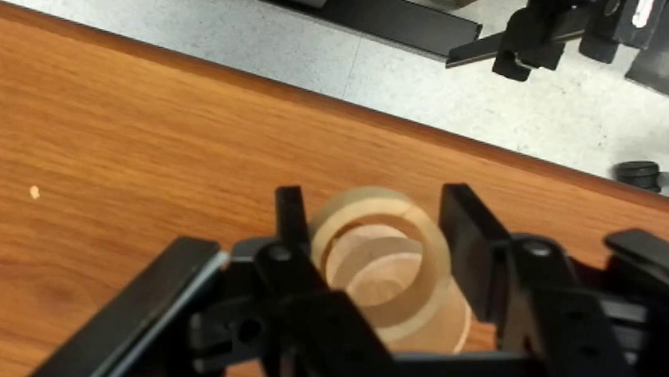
### How much further from the lens than the goblet located at (383, 286) is point (190, 161)?
A. 8 centimetres
B. 2 centimetres
C. 5 centimetres
D. 3 centimetres
A.

